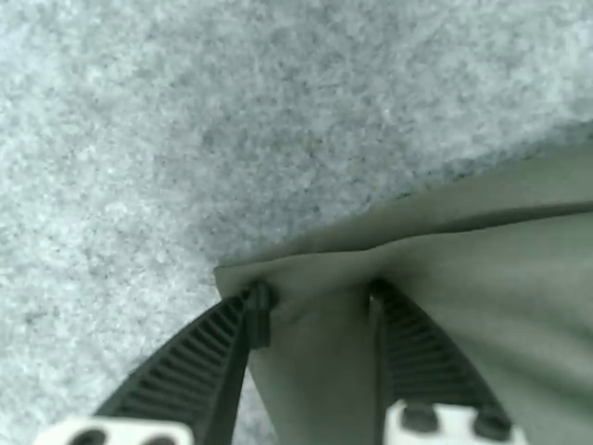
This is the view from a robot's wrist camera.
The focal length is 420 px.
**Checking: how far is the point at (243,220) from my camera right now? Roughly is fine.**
121 millimeters

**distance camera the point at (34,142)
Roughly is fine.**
116 millimeters

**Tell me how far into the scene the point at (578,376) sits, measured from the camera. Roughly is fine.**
121 millimeters

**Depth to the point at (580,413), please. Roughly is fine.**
124 millimeters

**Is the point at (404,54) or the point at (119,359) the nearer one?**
The point at (404,54)

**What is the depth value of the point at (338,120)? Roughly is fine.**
114 millimeters

